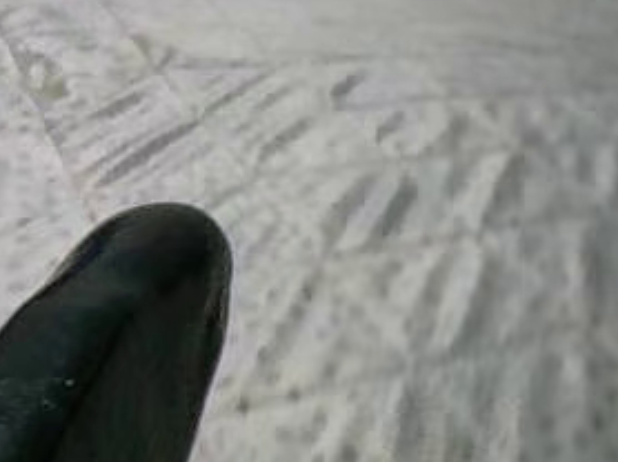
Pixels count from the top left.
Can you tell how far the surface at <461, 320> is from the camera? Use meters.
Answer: The surface at <461, 320> sits about 0.435 meters away.
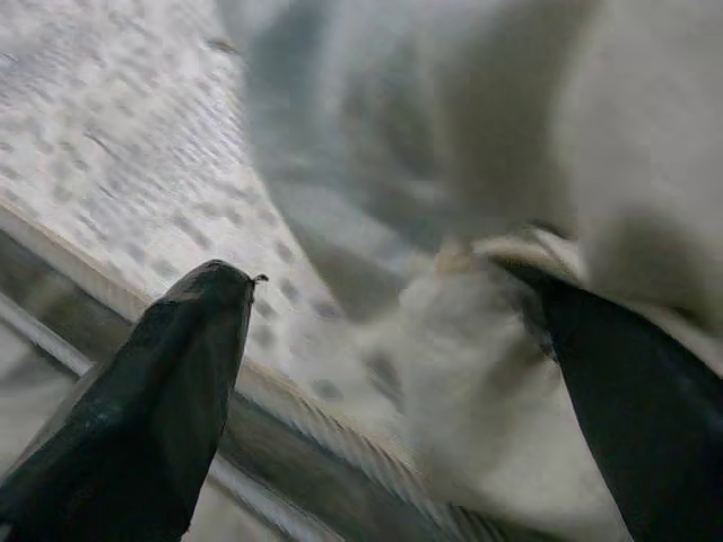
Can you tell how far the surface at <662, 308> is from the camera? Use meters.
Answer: The surface at <662, 308> sits about 0.072 meters away.
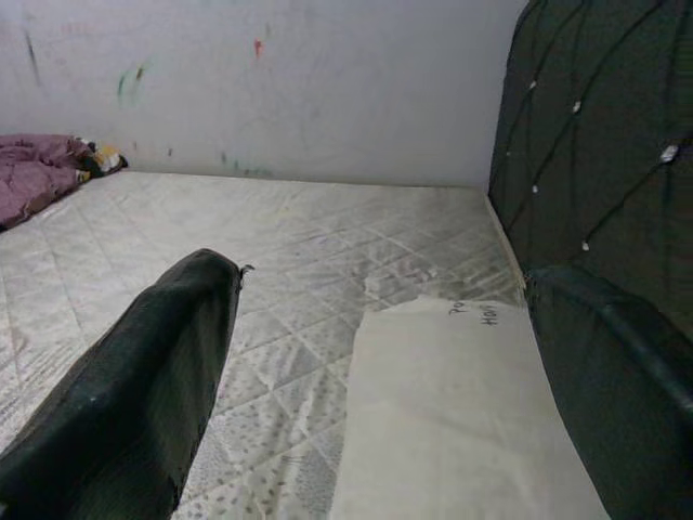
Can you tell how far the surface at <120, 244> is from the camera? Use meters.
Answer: The surface at <120, 244> sits about 1.021 meters away.
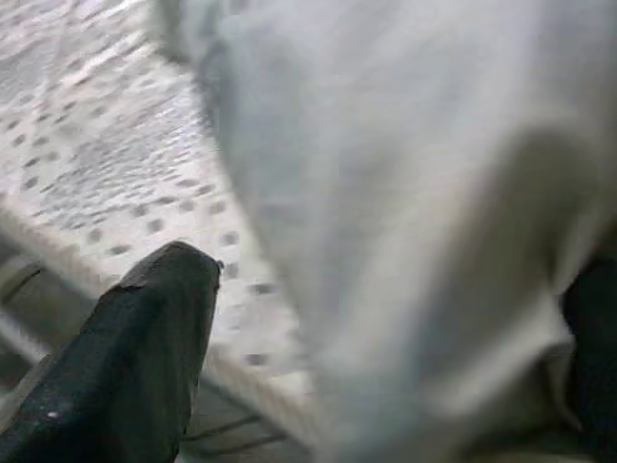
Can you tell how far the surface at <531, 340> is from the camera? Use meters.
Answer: The surface at <531, 340> sits about 0.076 meters away.
